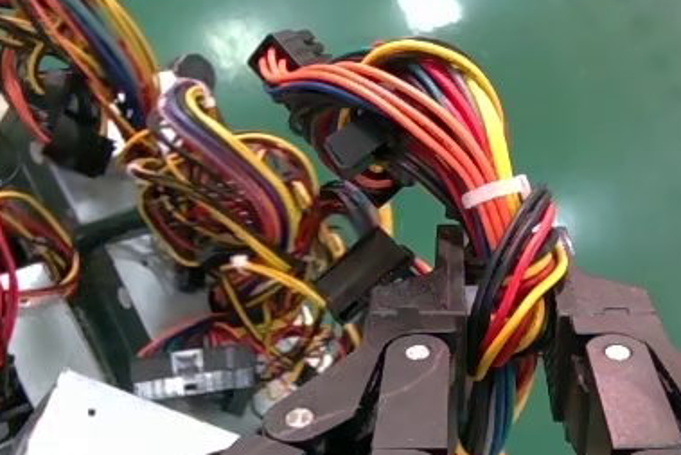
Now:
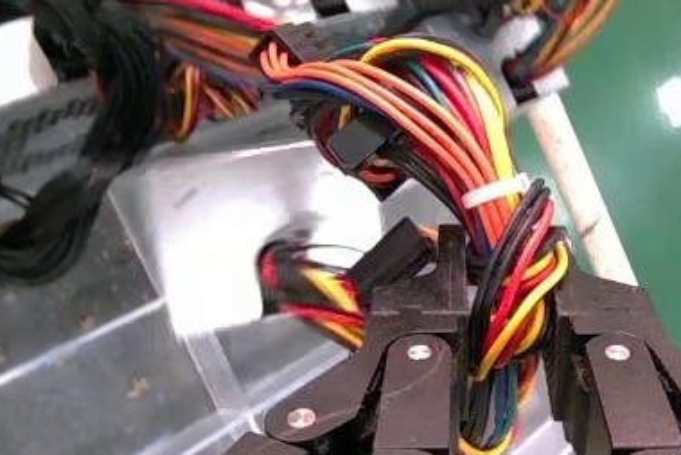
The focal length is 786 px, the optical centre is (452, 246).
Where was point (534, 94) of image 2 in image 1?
hidden
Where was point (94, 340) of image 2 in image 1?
out of view
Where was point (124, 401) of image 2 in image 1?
out of view
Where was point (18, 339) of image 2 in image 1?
out of view
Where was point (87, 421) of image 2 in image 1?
out of view
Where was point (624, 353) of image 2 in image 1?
on the gripper
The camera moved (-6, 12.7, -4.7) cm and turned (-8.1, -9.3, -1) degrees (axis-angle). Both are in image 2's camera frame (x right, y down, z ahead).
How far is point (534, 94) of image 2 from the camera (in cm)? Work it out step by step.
Same point in image 1: hidden, so can't triangulate
Estimated depth: about 44.0 cm
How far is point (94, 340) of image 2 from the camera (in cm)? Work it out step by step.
Same point in image 1: out of view, so can't triangulate
Estimated depth: about 41.6 cm
